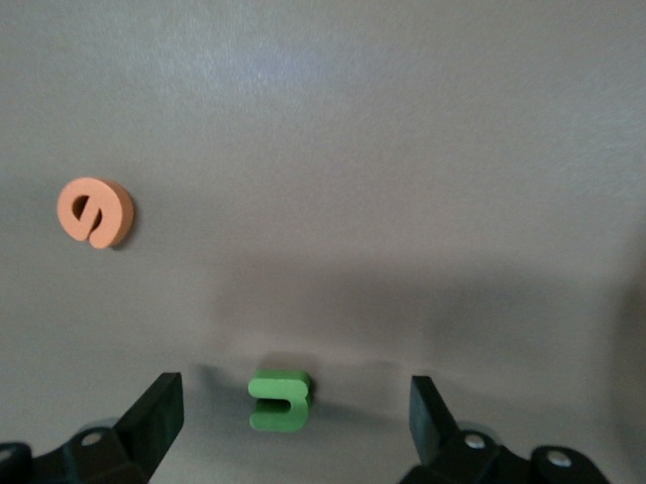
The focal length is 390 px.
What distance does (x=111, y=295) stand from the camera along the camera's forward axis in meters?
0.16

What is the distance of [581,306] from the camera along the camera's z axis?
5.83 inches

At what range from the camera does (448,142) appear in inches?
5.59

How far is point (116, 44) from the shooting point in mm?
144

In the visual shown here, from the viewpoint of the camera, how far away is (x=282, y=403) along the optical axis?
6.34 inches

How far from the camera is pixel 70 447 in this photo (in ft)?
0.34

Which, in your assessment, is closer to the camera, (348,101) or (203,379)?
(348,101)

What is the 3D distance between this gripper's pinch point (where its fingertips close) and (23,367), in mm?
119

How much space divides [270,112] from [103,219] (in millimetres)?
74

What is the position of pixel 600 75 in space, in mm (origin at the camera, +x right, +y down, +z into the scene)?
(96, -59, 135)

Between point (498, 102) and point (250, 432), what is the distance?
16.3 centimetres

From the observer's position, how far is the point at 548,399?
0.15m

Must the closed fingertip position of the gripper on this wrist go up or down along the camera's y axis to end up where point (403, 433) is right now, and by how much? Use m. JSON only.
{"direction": "down", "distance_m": 0.019}

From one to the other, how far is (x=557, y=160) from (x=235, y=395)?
0.15 m

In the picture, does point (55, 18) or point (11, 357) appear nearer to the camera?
point (55, 18)

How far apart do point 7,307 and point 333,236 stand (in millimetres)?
140

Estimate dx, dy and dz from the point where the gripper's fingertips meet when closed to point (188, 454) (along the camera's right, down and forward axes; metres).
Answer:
(-0.049, 0.032, 0.005)

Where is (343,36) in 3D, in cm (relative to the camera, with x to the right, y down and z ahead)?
(0.6, -7.4, 13.8)

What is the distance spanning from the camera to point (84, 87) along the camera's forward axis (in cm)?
14.7

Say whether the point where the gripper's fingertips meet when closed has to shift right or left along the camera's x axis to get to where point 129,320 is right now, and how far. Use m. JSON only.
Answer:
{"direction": "left", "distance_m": 0.070}

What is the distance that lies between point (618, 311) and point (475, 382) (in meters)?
0.06

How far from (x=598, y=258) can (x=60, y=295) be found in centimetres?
21.3

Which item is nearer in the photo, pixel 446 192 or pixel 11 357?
pixel 446 192

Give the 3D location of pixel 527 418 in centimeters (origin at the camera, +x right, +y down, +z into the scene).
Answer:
(8.2, 7.1, 15.7)

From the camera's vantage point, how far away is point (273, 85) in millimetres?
142
